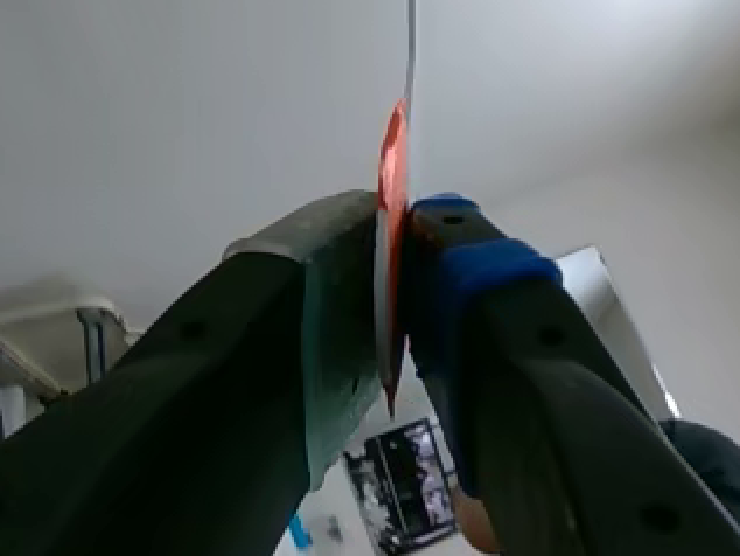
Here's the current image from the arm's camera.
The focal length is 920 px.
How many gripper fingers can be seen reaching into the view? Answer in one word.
Two
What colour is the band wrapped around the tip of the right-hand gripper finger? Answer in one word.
Blue
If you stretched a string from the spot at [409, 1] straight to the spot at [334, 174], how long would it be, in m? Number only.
0.55
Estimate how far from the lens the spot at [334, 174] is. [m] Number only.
2.03
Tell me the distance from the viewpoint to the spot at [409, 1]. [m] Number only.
1.56
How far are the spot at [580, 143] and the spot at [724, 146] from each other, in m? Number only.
0.50
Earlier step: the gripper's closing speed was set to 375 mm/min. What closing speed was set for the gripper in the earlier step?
The gripper's closing speed was set to 375 mm/min.
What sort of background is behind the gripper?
The gripper is in front of a plain, pale grey-white surface.
